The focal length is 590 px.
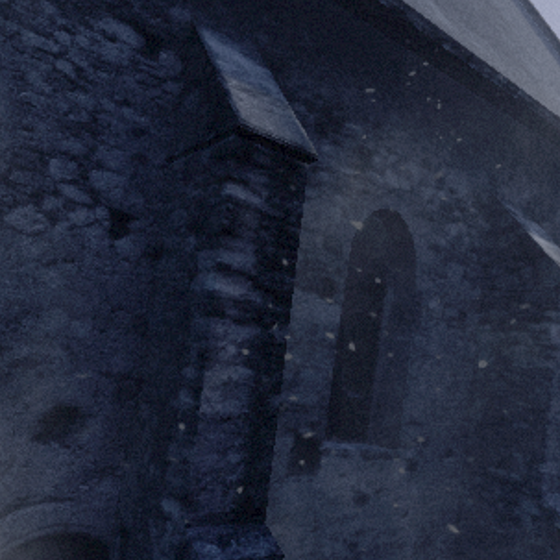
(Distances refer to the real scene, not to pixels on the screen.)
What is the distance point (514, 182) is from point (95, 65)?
5.46m

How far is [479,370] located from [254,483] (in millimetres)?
4107

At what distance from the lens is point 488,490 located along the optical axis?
22.1 ft

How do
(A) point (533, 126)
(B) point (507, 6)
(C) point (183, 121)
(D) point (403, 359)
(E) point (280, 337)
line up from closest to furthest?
(E) point (280, 337) < (C) point (183, 121) < (D) point (403, 359) < (A) point (533, 126) < (B) point (507, 6)

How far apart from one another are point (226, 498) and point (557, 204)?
6796 mm

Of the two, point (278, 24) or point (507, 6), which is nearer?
point (278, 24)

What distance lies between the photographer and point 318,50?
612 cm

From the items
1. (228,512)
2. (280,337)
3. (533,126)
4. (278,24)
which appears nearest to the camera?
(228,512)

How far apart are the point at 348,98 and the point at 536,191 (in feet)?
11.5

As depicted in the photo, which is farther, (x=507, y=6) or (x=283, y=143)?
(x=507, y=6)

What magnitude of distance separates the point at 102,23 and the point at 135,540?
3978 mm

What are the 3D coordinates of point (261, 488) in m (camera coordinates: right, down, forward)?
(-0.11, 1.49, 4.14)

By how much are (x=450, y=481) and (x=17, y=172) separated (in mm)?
5669

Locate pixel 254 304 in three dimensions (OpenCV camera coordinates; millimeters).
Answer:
(-159, 184, 4227)

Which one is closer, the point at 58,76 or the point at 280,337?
the point at 280,337

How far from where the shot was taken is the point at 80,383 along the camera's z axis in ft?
15.6

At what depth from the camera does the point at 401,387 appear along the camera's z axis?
667 centimetres

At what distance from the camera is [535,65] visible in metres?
10.2

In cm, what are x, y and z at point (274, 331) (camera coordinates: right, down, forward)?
(-2, 39, 430)

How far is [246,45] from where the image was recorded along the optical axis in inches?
224

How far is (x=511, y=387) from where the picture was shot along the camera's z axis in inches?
266

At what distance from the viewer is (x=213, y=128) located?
4.49m

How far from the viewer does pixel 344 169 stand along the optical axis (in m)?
6.25
